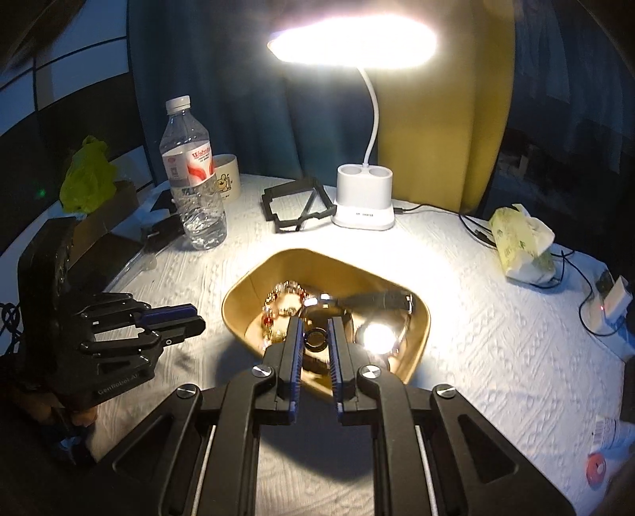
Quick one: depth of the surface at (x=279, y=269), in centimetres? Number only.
25.6
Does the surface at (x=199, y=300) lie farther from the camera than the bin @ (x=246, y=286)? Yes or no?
yes
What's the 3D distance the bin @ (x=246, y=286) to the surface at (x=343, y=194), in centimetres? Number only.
24.0
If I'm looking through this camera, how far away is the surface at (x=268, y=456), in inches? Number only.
5.7
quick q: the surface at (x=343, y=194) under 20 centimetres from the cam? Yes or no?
no
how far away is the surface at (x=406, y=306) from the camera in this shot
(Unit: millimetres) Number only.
166
